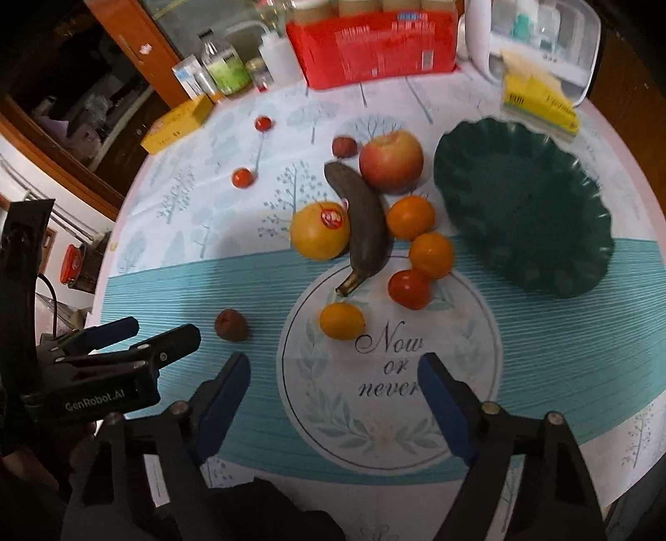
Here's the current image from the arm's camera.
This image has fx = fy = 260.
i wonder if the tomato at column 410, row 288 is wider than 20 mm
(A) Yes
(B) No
(A)
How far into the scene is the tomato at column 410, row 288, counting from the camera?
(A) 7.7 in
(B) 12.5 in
(A)
